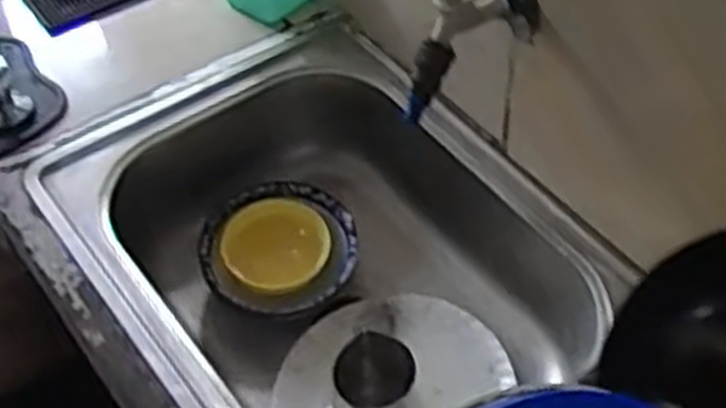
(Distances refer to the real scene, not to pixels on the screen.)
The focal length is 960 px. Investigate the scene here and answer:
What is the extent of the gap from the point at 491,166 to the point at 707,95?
9.30 inches

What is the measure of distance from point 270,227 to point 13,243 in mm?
268

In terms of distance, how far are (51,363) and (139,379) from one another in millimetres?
432

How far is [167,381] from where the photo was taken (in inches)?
34.83

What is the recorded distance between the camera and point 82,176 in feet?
3.565

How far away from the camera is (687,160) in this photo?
1.007 m

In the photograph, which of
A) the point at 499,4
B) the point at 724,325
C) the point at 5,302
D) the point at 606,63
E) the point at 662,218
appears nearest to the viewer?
the point at 724,325

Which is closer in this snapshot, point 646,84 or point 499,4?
point 499,4

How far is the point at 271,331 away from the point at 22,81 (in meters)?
0.422

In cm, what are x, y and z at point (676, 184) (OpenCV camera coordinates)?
(34.6, -2.1, 102.9)

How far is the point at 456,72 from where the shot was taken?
3.177 ft

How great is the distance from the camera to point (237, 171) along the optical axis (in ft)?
3.870

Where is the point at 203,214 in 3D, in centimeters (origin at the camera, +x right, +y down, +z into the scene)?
(-18.5, 1.2, 115.0)

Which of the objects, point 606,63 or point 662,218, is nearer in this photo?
point 606,63

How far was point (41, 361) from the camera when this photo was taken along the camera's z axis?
1259mm

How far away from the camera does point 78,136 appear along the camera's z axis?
3.626 feet

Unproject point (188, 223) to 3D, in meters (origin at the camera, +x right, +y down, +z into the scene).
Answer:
(-0.200, 0.021, 1.135)

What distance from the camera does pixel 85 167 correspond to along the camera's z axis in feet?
3.563

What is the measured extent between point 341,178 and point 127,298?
1.213 ft

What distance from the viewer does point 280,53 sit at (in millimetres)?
1172

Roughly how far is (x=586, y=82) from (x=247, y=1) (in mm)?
515

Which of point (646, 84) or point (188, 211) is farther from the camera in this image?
point (188, 211)

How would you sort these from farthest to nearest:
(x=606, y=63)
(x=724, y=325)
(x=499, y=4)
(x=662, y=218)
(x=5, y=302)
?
(x=5, y=302)
(x=662, y=218)
(x=606, y=63)
(x=499, y=4)
(x=724, y=325)
